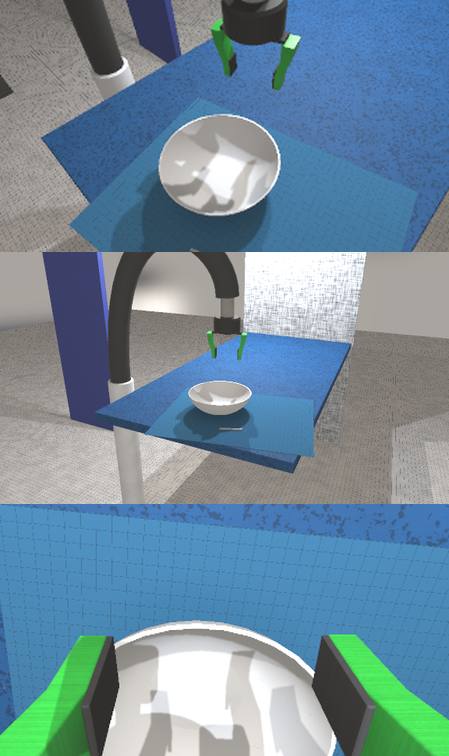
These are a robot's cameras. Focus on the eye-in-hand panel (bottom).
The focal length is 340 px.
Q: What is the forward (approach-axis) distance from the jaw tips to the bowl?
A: 11.6 centimeters from the fingertips.
